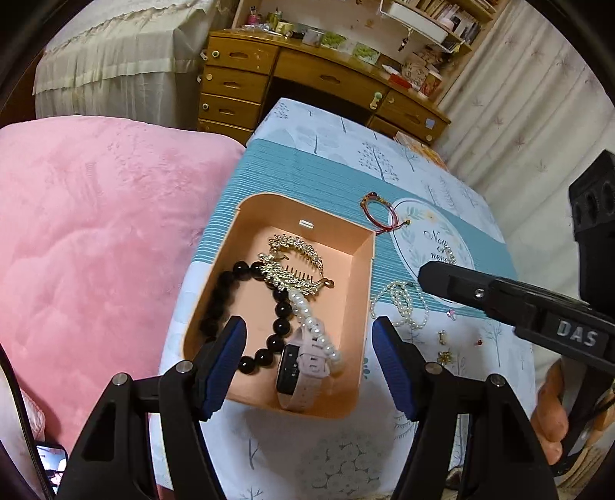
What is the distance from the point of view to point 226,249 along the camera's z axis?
0.622 feet

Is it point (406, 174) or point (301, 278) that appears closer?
point (301, 278)

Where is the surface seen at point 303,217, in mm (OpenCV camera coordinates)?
(-2, -43, 232)

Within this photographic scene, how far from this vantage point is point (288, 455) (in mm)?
147

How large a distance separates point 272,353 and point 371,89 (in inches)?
42.26

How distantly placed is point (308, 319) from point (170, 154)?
48.3cm

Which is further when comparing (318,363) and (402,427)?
(402,427)

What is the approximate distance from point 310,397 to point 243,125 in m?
1.219

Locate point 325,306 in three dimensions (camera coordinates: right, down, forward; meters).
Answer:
(0.019, 0.044, 0.227)

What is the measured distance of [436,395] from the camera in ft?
0.193

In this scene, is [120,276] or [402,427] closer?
[402,427]

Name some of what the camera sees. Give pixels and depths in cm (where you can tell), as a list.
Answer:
- pearl bracelet [317,333]
- pink blanket [96,231]
- pearl necklace [400,304]
- black bead bracelet [217,304]
- wooden desk [308,77]: 79.5 cm
- gold comb [292,265]

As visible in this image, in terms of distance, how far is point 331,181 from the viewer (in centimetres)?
33.1

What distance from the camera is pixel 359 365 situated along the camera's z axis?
163 mm

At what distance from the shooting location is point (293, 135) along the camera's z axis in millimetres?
368

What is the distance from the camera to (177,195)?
383 mm

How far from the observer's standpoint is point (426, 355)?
9.27 inches

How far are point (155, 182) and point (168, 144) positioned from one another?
0.138 m
